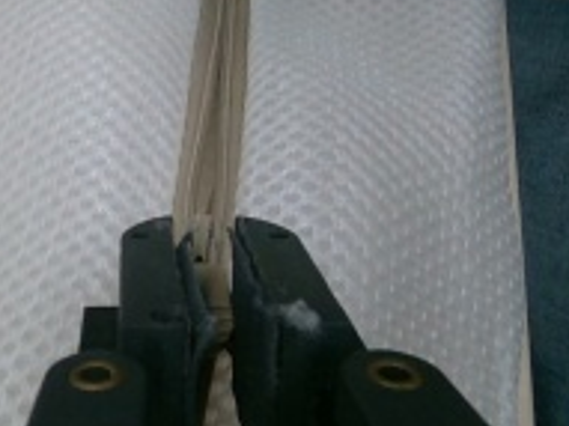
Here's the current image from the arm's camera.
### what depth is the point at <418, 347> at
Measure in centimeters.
12.9

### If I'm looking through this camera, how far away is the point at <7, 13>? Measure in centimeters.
16.8

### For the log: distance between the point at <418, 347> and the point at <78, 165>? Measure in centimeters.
8.3

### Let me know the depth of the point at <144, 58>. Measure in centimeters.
16.1

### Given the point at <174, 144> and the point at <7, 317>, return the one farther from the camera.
point at <174, 144>

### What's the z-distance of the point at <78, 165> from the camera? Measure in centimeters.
14.7

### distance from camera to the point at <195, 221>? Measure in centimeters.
13.2

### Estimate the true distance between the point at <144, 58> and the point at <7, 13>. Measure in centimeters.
4.4

